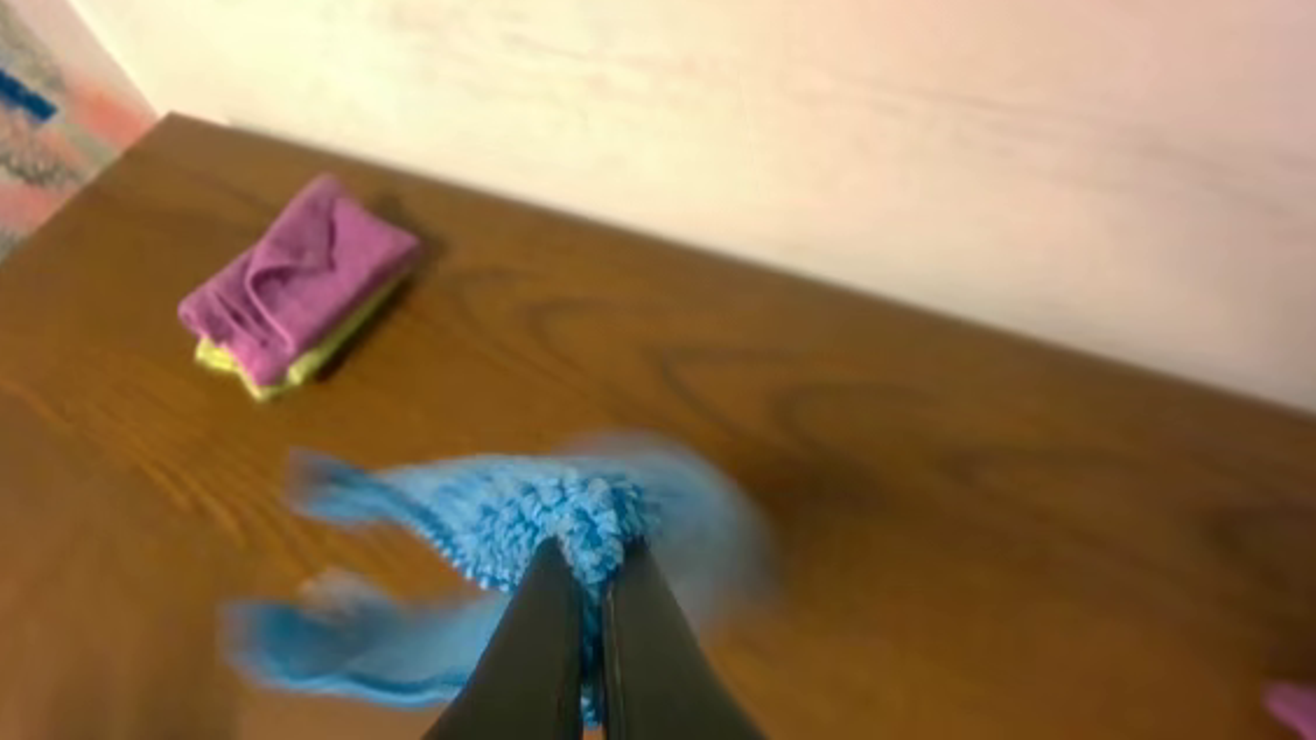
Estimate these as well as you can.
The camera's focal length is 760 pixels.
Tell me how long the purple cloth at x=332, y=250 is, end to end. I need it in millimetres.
Probably 154 millimetres.
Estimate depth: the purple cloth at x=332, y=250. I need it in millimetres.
It's 599 millimetres away.
